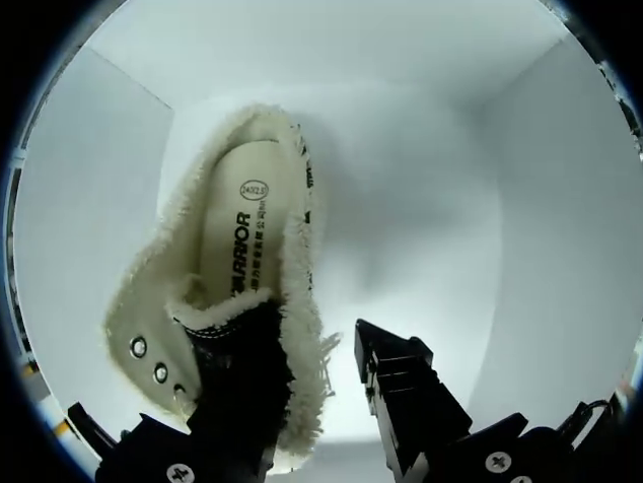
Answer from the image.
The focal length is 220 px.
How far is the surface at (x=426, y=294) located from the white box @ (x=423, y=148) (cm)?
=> 11 cm
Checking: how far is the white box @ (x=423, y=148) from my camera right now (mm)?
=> 136 mm
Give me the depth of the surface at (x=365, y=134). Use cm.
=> 14 cm
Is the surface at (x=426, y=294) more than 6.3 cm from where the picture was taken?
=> yes
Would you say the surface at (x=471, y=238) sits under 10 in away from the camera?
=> yes
